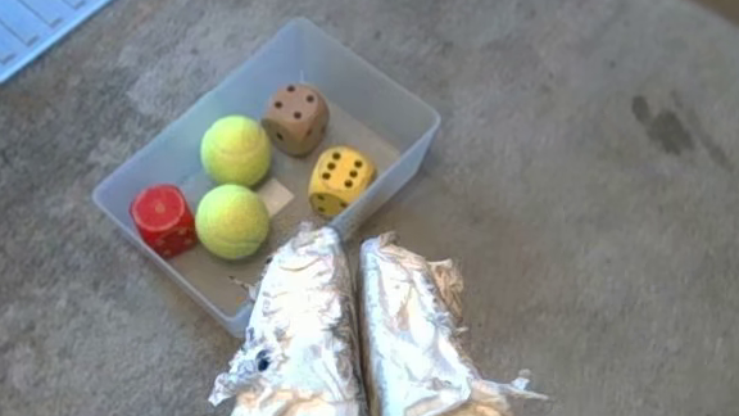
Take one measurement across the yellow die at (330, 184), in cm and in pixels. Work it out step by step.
Physical size ≈ 6.3 cm
Edges: (311, 204), (361, 154)
Size in the image = sqrt((361 - 311)^2 + (204 - 154)^2) = 71 px
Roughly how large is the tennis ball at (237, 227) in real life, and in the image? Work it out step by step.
Physical size ≈ 6.6 cm
Edges: (205, 195), (258, 248)
Size in the image = sqrt((258 - 205)^2 + (248 - 195)^2) = 75 px
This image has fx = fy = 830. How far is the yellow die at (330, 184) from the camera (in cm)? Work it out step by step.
Distance from the camera = focal length * physical size / size in the image = 830 * 6.3 / 71 = 73.6 cm
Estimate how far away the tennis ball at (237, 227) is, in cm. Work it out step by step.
Distance from the camera = focal length * physical size / size in the image = 830 * 6.6 / 75 = 73.0 cm
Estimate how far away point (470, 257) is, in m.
0.751
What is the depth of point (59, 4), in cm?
90.4
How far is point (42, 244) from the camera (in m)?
0.790
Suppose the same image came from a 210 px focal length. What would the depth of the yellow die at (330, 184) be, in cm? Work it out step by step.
Distance from the camera = focal length * physical size / size in the image = 210 * 6.3 / 71 = 18.6 cm
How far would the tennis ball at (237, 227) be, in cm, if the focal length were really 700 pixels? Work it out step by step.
Distance from the camera = focal length * physical size / size in the image = 700 * 6.6 / 75 = 61.6 cm
